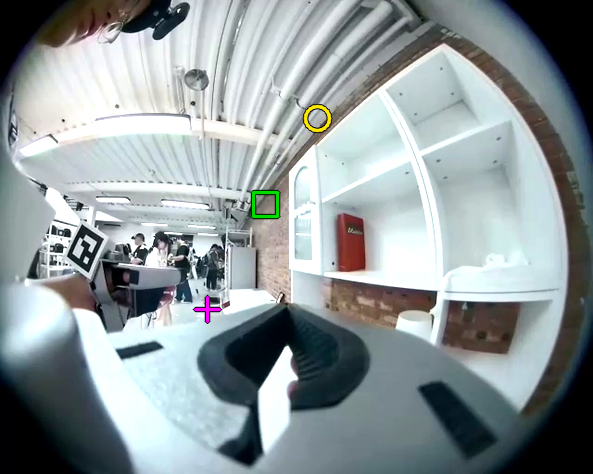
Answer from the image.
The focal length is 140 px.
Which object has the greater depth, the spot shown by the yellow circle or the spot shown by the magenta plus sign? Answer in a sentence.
Checking the spot shown by the yellow circle against the spot shown by the magenta plus sign, the farther from the camera turns out to be the spot shown by the magenta plus sign.

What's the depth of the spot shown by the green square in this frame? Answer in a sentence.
In this image, the depth of the spot shown by the green square is roughly 8.5 feet.

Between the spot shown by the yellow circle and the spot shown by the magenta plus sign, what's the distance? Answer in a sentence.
The vector from the spot shown by the yellow circle to the spot shown by the magenta plus sign has a length of 11.6 feet.

